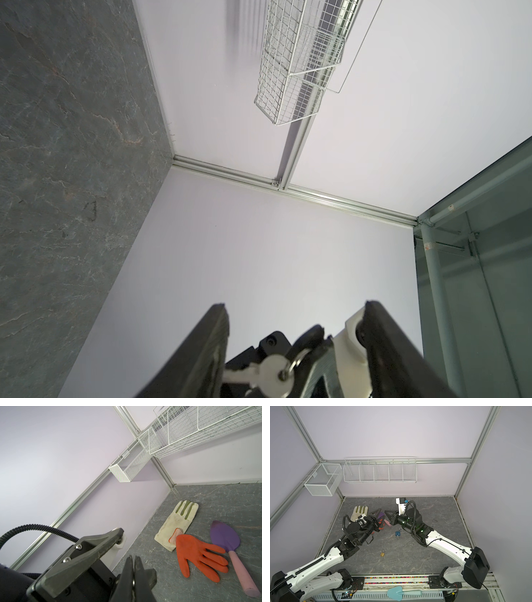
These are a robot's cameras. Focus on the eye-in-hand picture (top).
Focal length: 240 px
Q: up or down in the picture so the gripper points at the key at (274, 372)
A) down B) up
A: A)
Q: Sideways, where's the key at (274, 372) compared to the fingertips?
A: 0.6 cm left
